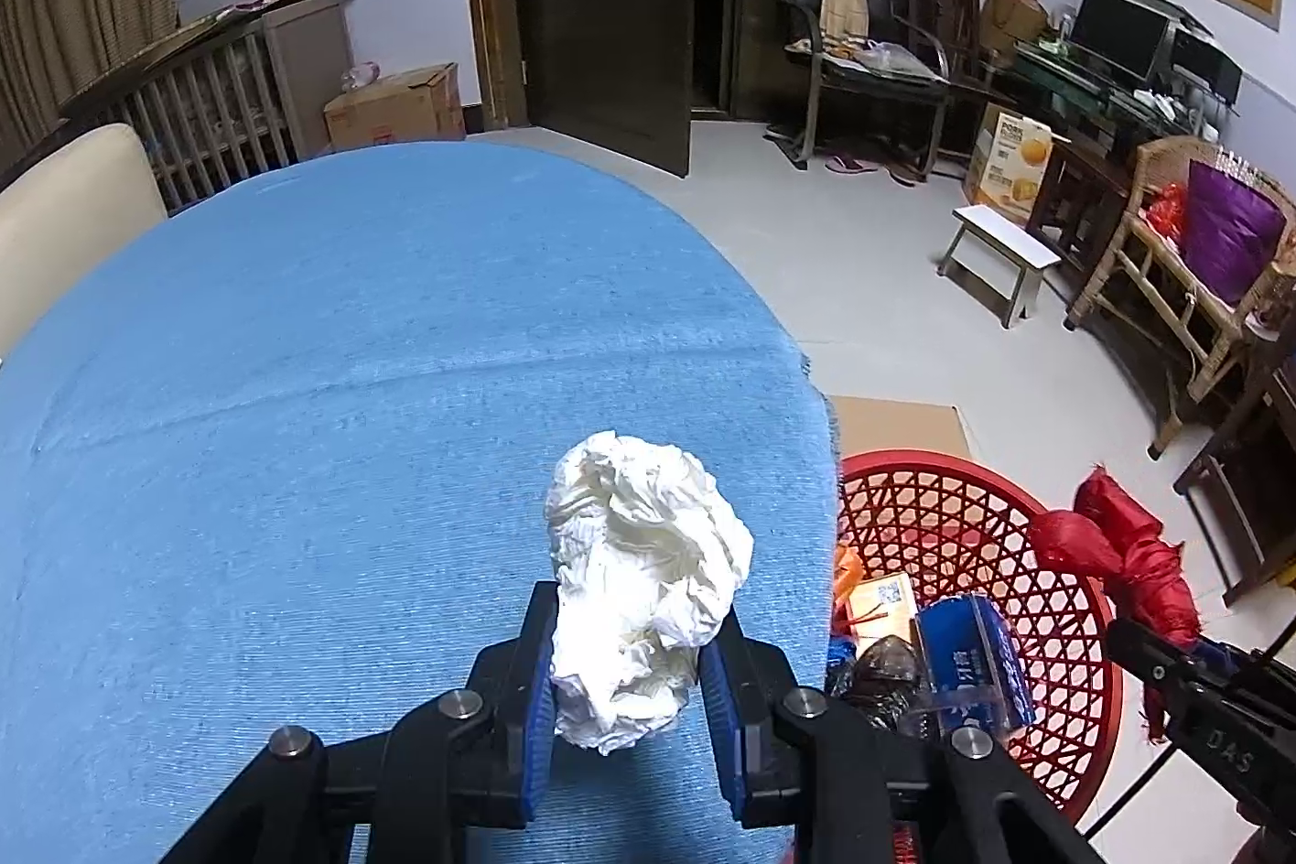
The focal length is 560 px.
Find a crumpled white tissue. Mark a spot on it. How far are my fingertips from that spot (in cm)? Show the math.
Where the fingertips would meet: at (621, 600), depth ≈ 13.1 cm
Crumpled white tissue: at (643, 576), depth ≈ 10.7 cm
Forward = object depth - fingertip depth = 10.7 - 13.1 = -2.4 cm
Right of the fingertips ≈ 0.4 cm
Down from the fingertips ≈ -1.1 cm
Distance = √(forward² + right² + down²) = √((-2.4)² + 0.4² + (-1.1)²) = 2.7 cm
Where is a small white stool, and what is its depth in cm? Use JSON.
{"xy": [1000, 261], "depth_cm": 120.7}
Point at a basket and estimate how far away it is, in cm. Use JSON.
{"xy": [990, 541], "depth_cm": 29.5}
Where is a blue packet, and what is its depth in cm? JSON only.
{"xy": [976, 664], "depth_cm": 25.6}
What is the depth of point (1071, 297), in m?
1.372
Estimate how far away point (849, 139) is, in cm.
208.3
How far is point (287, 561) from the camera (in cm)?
20.6
